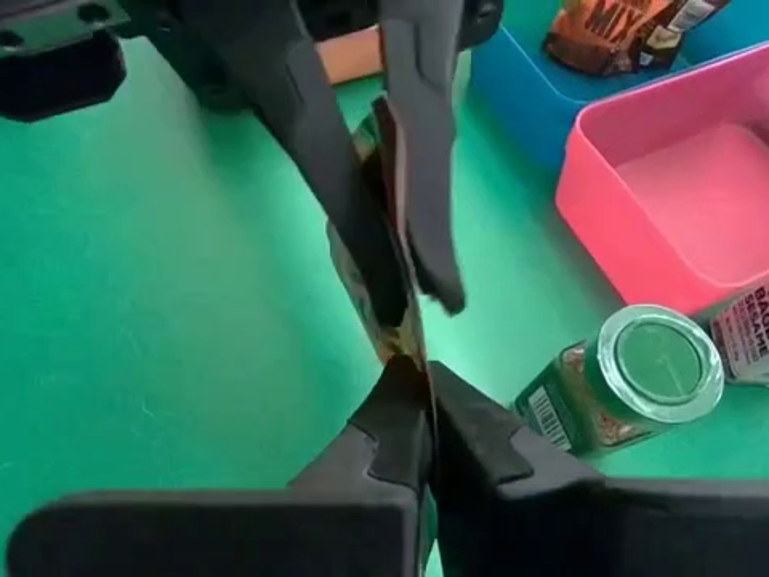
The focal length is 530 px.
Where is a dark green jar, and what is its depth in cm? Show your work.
Pixel: (630, 383)
Opposite edges: (589, 342), (654, 433)
Apparent span = √((654 - 589)² + (433 - 342)²) = 112 px
True span ≈ 3.8 cm
Distance from the camera = focal length · true span / apparent span = 530 · 3.8 / 112 = 18.0 cm
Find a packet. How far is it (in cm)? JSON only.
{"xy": [612, 37], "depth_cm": 37.0}
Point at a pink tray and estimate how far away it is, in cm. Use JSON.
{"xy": [720, 169], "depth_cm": 35.9}
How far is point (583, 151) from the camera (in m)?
0.289
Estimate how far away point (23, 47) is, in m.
0.113
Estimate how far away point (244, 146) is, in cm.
36.8
